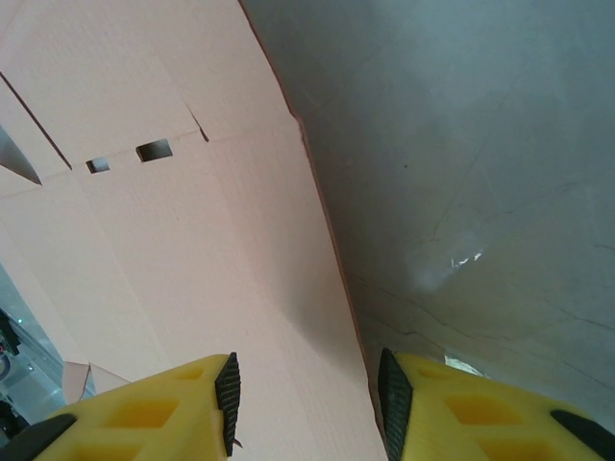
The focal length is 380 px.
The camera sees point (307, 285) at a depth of 106mm.
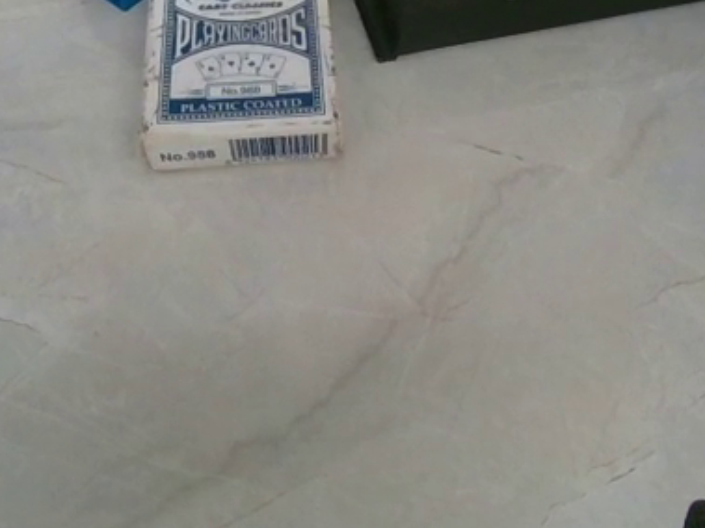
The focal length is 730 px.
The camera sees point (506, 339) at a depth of 224mm.
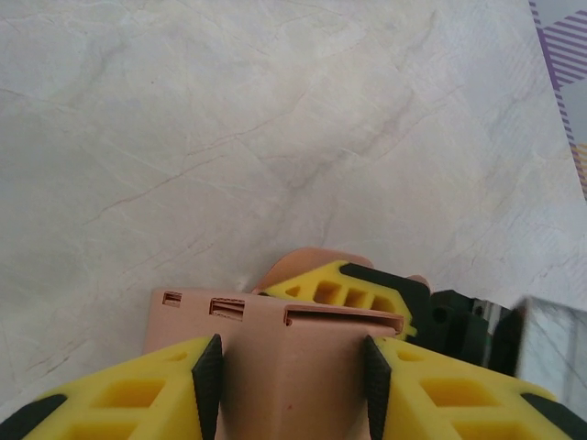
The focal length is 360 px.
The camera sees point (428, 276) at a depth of 268mm.
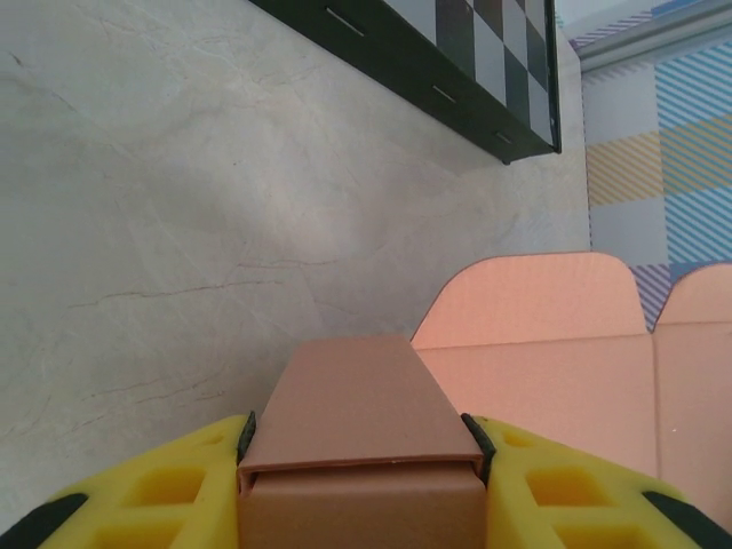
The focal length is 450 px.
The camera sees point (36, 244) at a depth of 115mm.
